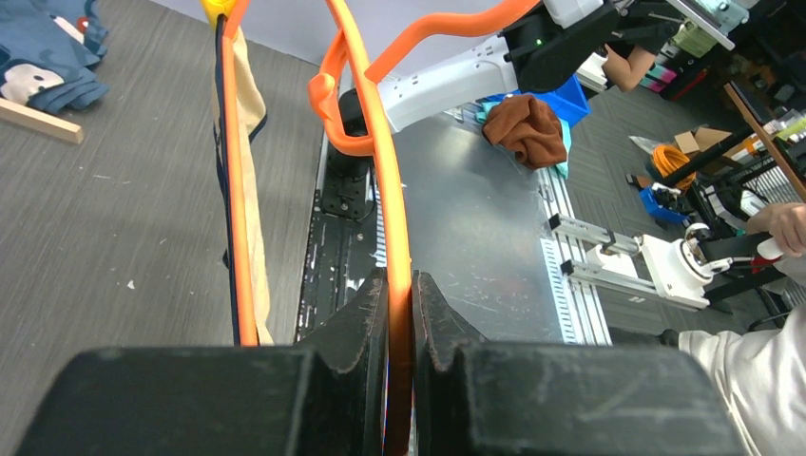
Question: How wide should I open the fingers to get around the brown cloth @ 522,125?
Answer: 19.0 cm.

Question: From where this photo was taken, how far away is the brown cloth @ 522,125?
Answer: 89.8 cm.

